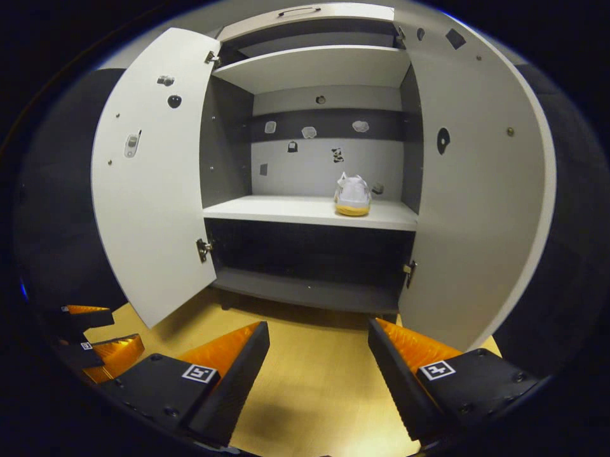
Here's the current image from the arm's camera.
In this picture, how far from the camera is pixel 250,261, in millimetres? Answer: Maybe 587 millimetres.
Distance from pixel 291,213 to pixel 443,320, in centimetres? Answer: roughly 33.1 centimetres
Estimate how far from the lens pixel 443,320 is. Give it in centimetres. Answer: That's 17.0 centimetres.
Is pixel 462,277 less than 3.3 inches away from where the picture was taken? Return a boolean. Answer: false
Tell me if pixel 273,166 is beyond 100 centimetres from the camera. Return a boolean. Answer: false
